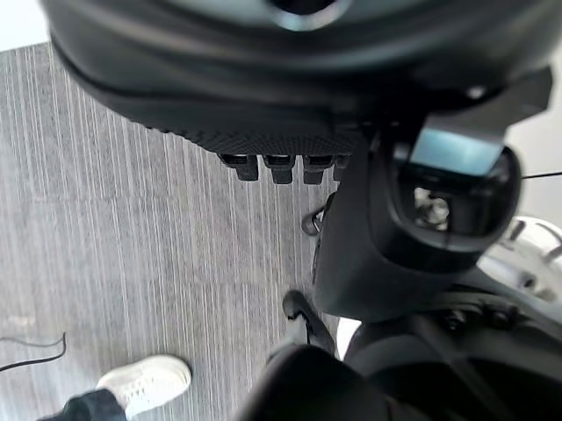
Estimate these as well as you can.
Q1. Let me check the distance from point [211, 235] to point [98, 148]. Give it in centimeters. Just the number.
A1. 35.8

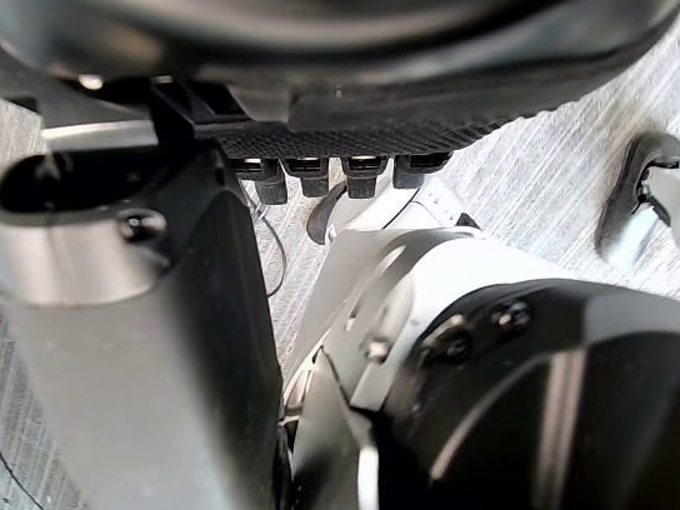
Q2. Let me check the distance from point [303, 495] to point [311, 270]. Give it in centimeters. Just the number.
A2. 56.4

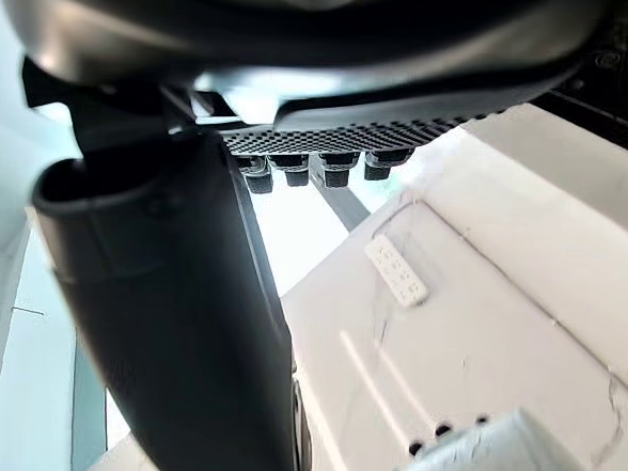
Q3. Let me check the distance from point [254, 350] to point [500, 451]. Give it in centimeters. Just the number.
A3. 12.9

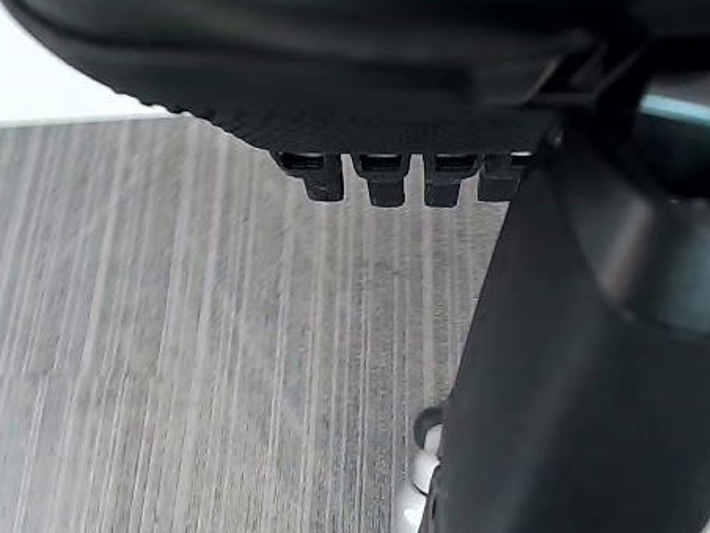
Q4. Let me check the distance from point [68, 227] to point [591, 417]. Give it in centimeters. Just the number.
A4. 80.8

